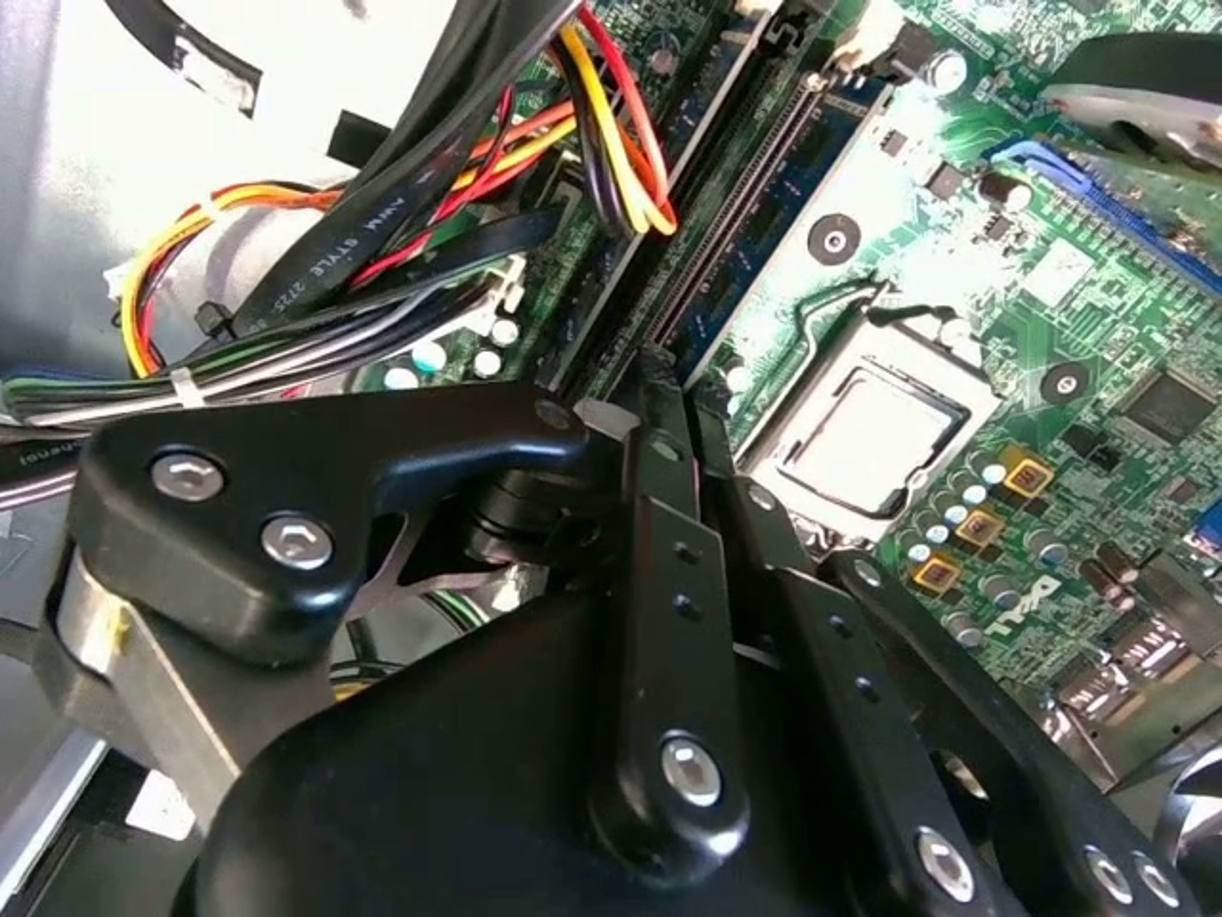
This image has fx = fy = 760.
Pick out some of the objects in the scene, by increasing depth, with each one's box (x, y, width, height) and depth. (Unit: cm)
1. colorful power cable bundle: [0, 10, 678, 439], 11.8 cm
2. green motherboard: [502, 0, 720, 692], 18.7 cm

